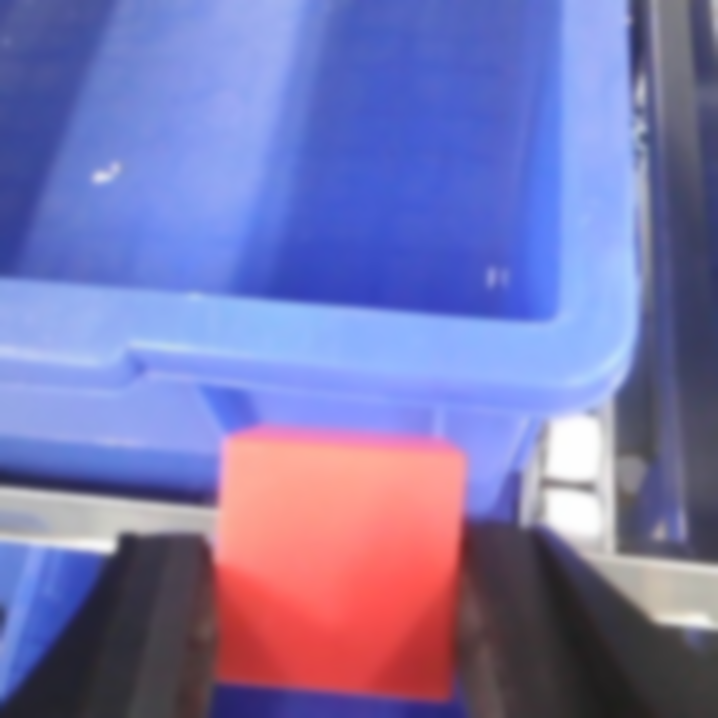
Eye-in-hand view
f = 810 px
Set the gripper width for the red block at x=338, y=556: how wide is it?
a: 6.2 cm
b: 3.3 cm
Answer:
b
